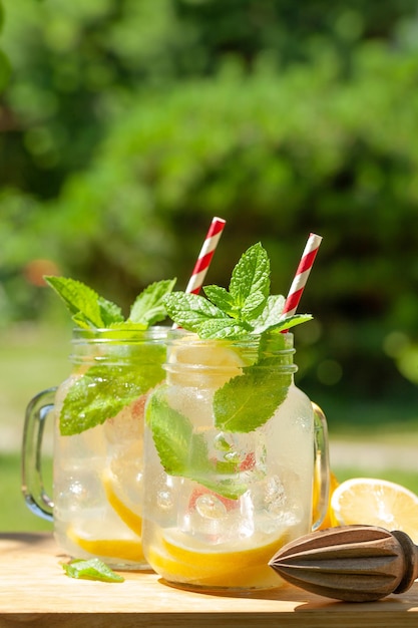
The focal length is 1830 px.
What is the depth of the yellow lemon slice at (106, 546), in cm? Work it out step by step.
Opposite edges: (69, 538), (142, 547)
Real size: about 3.8 cm
Apparent size = sqrt((142 - 69)^2 + (547 - 538)^2) = 74 px
Distance = focal length * real size / apparent size = 1830 * 3.8 / 74 = 94.0 cm
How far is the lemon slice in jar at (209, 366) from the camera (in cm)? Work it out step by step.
Opposite edges: (167, 362), (243, 362)
Real size: about 3.8 cm
Apparent size = 243 - 167 = 76 px
Distance = focal length * real size / apparent size = 1830 * 3.8 / 76 = 91.5 cm
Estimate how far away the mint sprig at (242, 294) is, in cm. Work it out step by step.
Opposite edges: (170, 318), (270, 262)
Real size: about 5.8 cm
Apparent size = sqrt((270 - 170)^2 + (318 - 262)^2) = 115 px
Distance = focal length * real size / apparent size = 1830 * 5.8 / 115 = 92.3 cm
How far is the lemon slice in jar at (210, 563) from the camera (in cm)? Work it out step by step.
Opposite edges: (146, 551), (277, 550)
Real size: about 6.4 cm
Apparent size = sqrt((277 - 146)^2 + (551 - 550)^2) = 131 px
Distance = focal length * real size / apparent size = 1830 * 6.4 / 131 = 89.4 cm
